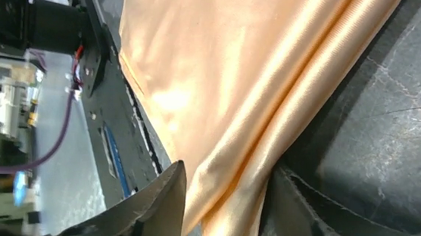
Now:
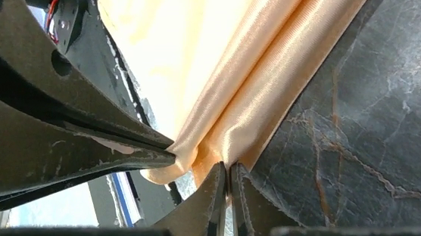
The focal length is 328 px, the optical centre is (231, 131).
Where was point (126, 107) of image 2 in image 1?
[143, 155]
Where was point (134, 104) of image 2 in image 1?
[150, 153]
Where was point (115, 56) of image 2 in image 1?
[133, 105]
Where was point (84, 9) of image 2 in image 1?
[106, 58]
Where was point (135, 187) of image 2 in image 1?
hidden
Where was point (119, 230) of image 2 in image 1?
on the gripper
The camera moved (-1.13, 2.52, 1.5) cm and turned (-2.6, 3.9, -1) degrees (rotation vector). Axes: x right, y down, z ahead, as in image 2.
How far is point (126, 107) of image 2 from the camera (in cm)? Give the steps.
Match in image 1: (143, 155)
Lens distortion: small
With the camera's turn undone = (143, 155) rotated by (2.6, -3.9, 1) degrees = (119, 139)
Parallax in y = 139 - 107 = 32 px
Pixels from centre = 139 - 131 = 8 px
Depth = (focal length · move down - pixels from centre · move ahead) / parallax = (328 · 2.52 - 8 · 1.5) / 32 = (826.56 - 12) / 32 = 814.56 / 32 = 25.5 cm
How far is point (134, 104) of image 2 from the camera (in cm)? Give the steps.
Match in image 1: (150, 153)
Lens distortion: small
With the camera's turn undone = (150, 153) rotated by (2.6, -3.9, 1) degrees = (126, 137)
Parallax in y = 137 - 104 = 33 px
Pixels from centre = 137 - 131 = 6 px
Depth = (focal length · move down - pixels from centre · move ahead) / parallax = (328 · 2.52 - 6 · 1.5) / 33 = (826.56 - 9) / 33 = 817.56 / 33 = 24.8 cm
